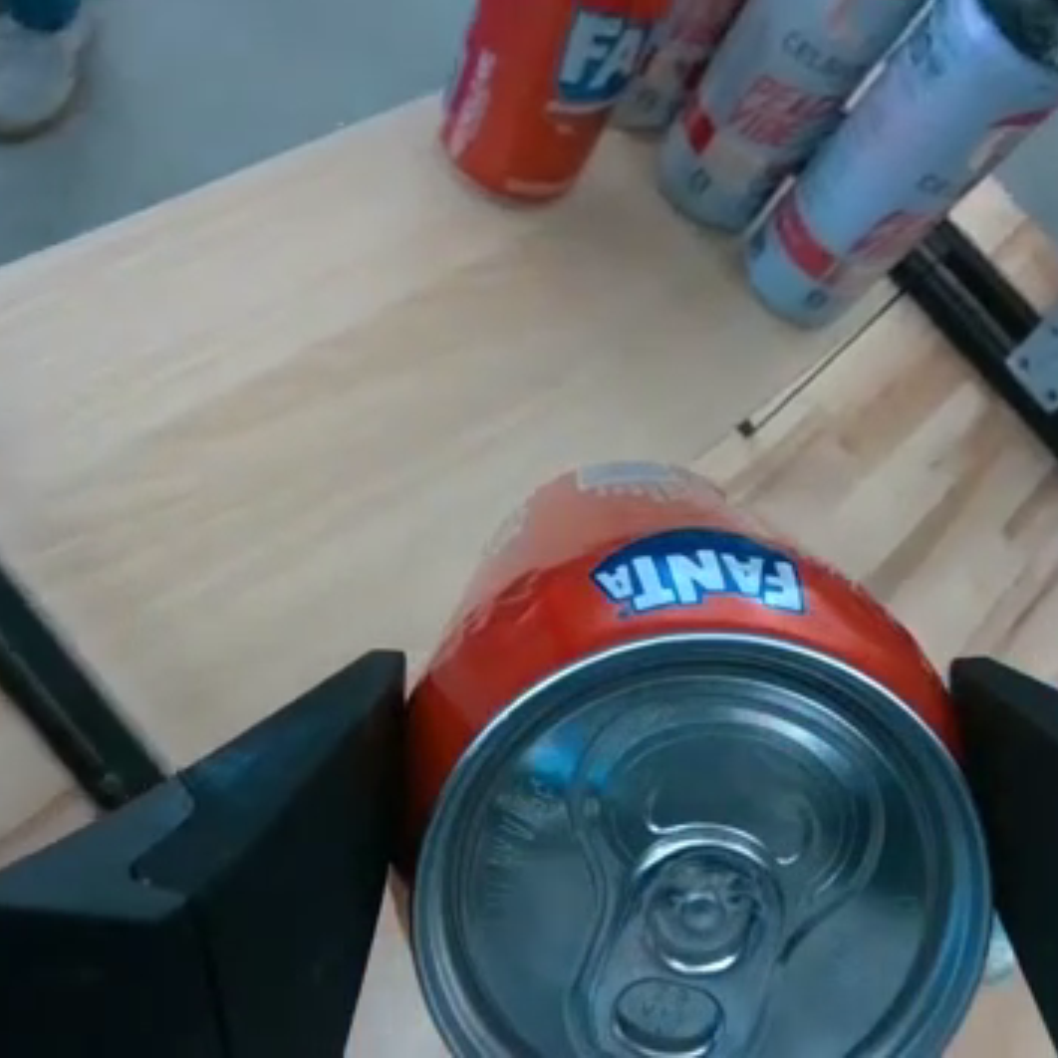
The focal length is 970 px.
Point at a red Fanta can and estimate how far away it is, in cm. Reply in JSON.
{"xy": [560, 31], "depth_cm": 33.0}
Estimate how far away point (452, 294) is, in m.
0.382
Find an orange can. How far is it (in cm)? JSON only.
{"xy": [697, 862], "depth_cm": 8.8}
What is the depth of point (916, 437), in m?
0.656
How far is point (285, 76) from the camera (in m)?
1.632
